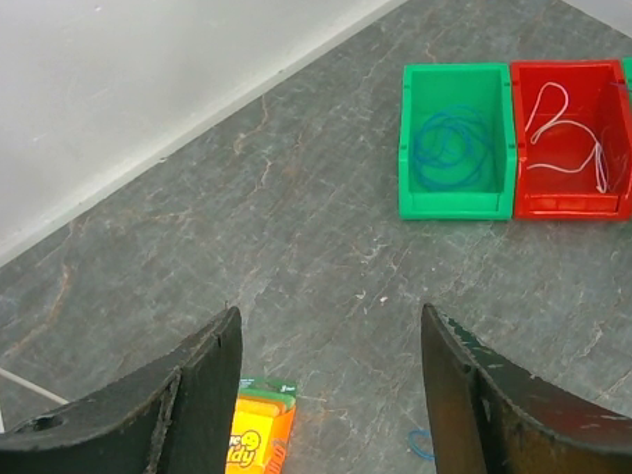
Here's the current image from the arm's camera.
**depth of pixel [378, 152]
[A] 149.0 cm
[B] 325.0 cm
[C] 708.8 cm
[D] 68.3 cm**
[D] 68.3 cm

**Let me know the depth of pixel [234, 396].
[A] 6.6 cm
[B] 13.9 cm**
[B] 13.9 cm

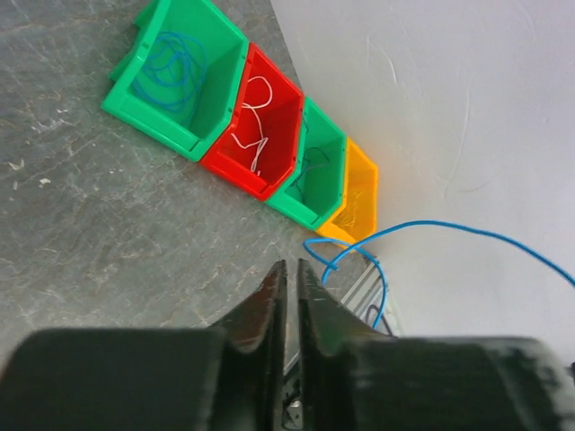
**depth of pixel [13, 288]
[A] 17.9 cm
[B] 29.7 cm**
[B] 29.7 cm

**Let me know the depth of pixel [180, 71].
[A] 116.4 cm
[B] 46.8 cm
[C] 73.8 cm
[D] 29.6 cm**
[B] 46.8 cm

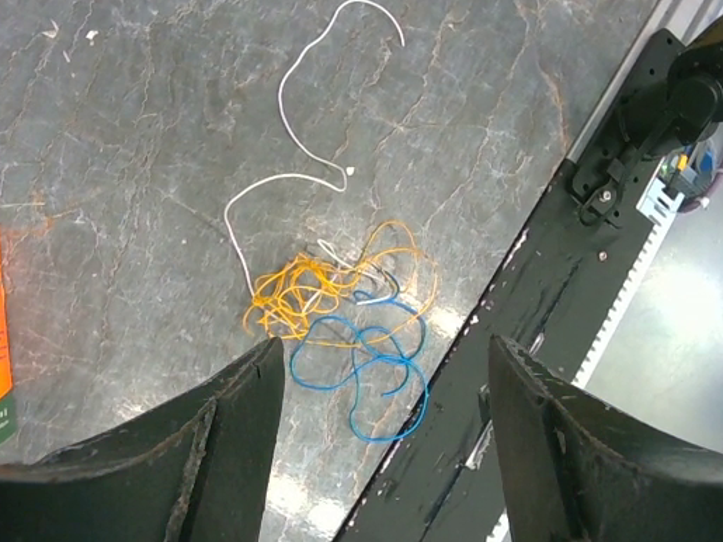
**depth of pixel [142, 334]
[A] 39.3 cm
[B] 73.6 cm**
[A] 39.3 cm

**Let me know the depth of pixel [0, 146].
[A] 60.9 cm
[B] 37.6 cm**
[B] 37.6 cm

